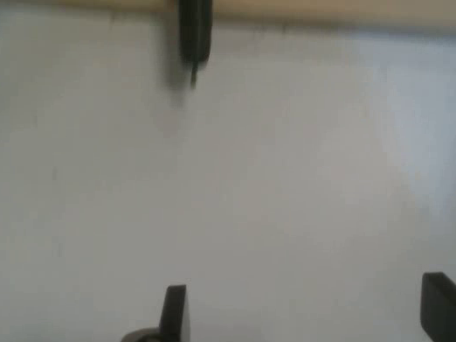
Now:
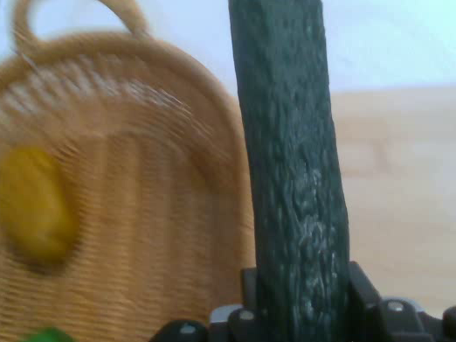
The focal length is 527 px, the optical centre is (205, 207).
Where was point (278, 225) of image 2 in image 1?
out of view
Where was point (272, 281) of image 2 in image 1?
moved
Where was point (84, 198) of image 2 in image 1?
out of view
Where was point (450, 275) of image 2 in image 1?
out of view
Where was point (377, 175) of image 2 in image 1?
out of view
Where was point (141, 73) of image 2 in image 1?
out of view
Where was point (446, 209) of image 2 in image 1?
out of view
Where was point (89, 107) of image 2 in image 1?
out of view
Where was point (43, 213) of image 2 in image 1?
out of view
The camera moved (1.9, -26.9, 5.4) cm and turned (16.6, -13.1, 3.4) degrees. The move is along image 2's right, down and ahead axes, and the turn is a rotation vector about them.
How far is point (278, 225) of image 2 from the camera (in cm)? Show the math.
Same point in image 1: out of view, so can't triangulate
Depth by eye ≈ 15.6 cm
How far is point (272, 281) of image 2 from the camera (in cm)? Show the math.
Same point in image 1: it moved, so can't triangulate
Depth by eye ≈ 15.7 cm
